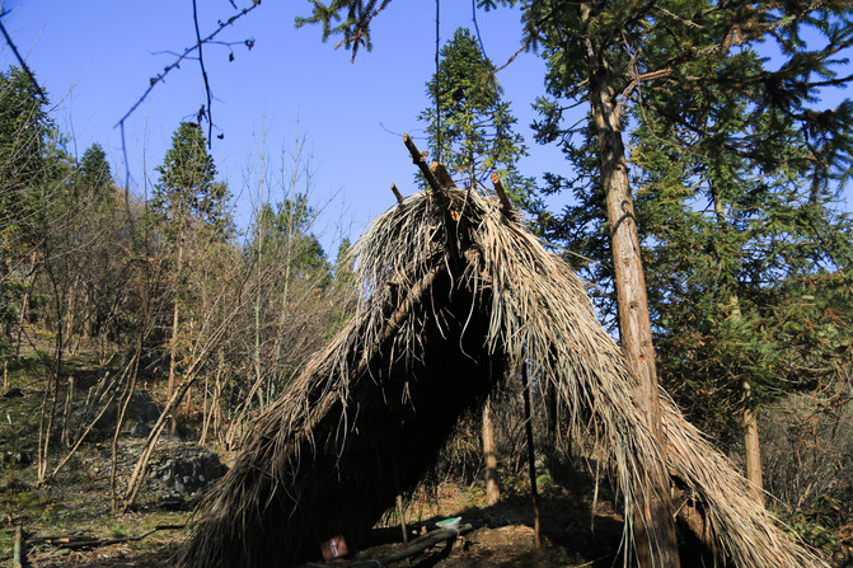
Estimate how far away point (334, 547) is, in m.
5.184
